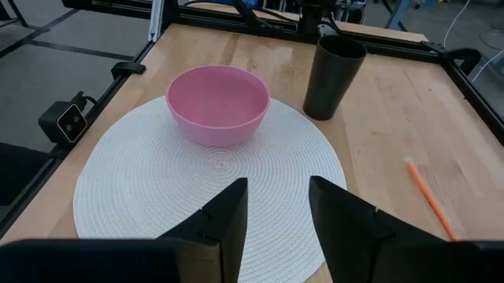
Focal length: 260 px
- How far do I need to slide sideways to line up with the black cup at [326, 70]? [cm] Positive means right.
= +10.3
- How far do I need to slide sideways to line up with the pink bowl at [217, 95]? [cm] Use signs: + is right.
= -7.0
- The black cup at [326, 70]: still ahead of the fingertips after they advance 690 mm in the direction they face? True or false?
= false
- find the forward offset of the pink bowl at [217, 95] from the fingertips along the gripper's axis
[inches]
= 13.2
